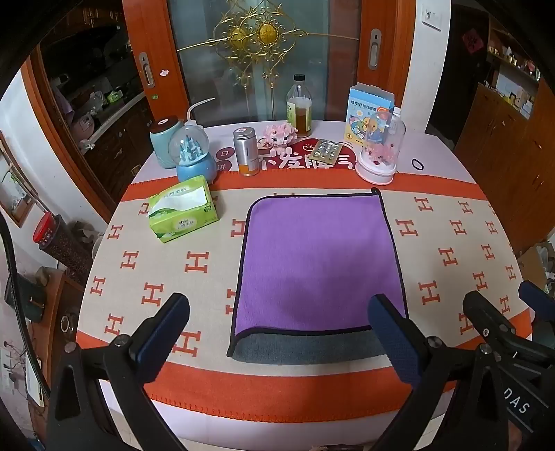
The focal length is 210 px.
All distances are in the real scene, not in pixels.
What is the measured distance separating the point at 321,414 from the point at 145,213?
0.55 m

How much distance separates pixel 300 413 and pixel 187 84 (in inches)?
36.61

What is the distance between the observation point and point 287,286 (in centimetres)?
34.1

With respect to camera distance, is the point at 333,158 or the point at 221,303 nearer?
the point at 221,303

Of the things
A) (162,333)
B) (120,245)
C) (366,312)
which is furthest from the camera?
(120,245)

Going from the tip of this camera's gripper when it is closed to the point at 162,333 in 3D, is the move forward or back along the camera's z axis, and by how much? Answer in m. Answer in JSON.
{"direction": "back", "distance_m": 0.051}

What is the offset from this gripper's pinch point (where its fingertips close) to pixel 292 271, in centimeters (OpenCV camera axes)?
(2.7, 2.7, 22.5)

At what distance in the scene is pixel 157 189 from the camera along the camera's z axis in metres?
0.51

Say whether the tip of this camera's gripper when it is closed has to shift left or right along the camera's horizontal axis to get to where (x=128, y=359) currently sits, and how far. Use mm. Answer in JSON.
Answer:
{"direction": "left", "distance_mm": 57}

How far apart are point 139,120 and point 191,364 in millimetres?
1895

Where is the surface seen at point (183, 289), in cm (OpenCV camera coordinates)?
(-16.6, 9.7, 34.8)

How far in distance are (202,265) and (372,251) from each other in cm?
31.5

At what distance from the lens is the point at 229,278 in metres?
0.36

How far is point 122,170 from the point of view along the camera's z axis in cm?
122.3

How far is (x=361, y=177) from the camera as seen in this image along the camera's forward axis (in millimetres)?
484

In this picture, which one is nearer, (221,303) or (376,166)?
(221,303)

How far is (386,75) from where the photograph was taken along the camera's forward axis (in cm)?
51.7

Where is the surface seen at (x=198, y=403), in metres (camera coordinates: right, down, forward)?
(-0.118, 0.258, 0.234)

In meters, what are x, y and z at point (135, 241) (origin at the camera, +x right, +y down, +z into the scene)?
(-0.321, 0.016, 0.412)

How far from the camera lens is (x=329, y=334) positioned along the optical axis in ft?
0.93

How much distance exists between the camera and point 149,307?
327 millimetres

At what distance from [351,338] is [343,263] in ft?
0.44

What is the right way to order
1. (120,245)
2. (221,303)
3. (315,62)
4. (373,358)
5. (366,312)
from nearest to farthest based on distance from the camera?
(373,358)
(366,312)
(221,303)
(120,245)
(315,62)

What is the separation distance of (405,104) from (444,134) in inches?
99.97

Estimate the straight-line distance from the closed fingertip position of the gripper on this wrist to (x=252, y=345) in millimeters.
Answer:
189

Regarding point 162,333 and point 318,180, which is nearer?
point 162,333

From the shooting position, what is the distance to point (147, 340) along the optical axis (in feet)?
0.22
